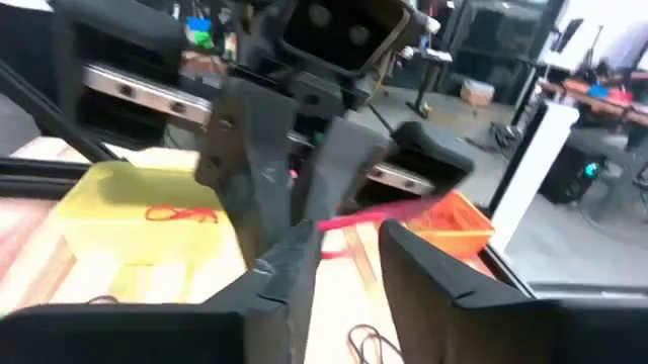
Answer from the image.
| TCP advance needed to reach the orange basket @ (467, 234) | 30.3 cm |
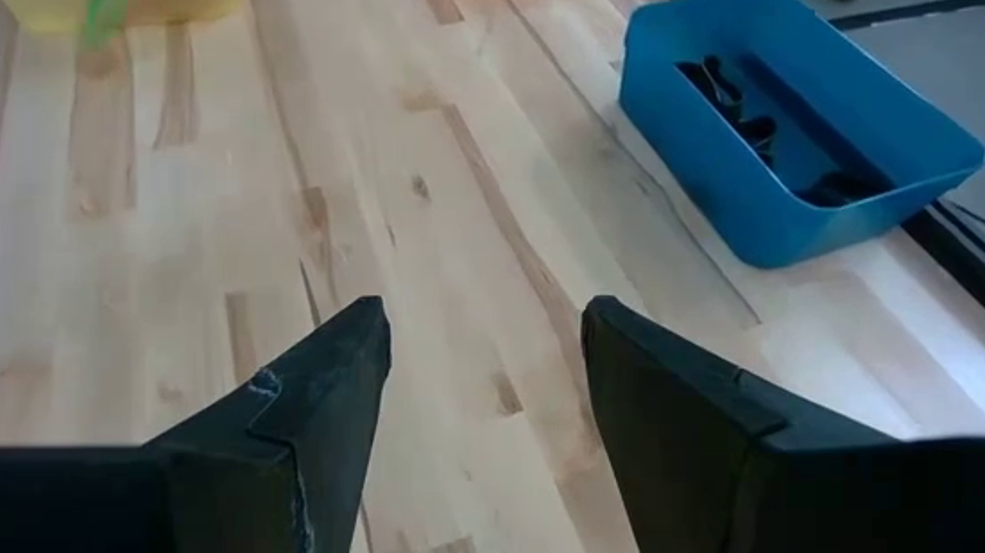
| TCP advance needed to reach the blue basket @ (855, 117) | 27.8 cm |
